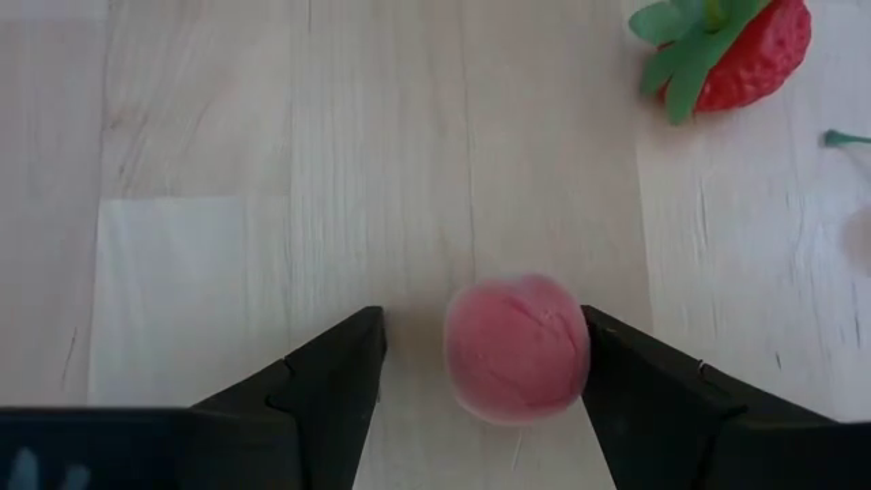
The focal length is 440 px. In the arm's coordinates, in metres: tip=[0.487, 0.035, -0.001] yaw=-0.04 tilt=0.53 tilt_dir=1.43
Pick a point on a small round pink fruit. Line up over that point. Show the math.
Small round pink fruit: pixel (517, 349)
Where the gripper would land: (480, 327)
Offset right in the image ≈ 0.004 m
Offset up in the image ≈ -0.005 m
Image right, in the arm's axes = (cos(yaw), sin(yaw)) = (cos(-0.04), sin(-0.04)) = (0.999, -0.040)
Image up, in the arm's axes = (-sin(yaw), cos(yaw)) = (0.040, 0.999)
Move = offset right × image right + offset up × image up = 0.004 × (0.999, -0.040) + (-0.005) × (0.040, 0.999) = (0.004, -0.005) m
Target = tip + move = (0.487, 0.035) + (0.004, -0.005) = (0.491, 0.030) m
Distance to move = √(0.004² + (-0.005)²) = 0.006 m
Lined up to begin with (within 0.02 m)? 0.006 < 0.02, so yes
